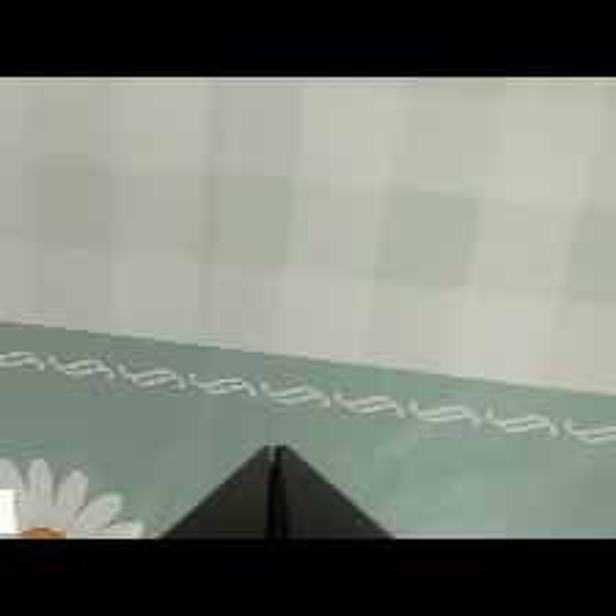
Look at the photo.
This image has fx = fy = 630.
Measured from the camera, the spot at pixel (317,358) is 31.1 cm away.
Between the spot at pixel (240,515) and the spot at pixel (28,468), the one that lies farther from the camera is the spot at pixel (28,468).
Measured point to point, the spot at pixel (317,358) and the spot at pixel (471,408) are 7.9 cm apart.
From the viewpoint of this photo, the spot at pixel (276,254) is 29.8 cm away.
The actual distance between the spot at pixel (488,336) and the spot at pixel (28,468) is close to 25.3 cm.
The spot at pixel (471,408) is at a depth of 30.8 cm.
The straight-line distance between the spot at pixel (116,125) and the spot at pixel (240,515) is 21.3 cm.
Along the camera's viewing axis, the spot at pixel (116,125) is 29.0 cm out.
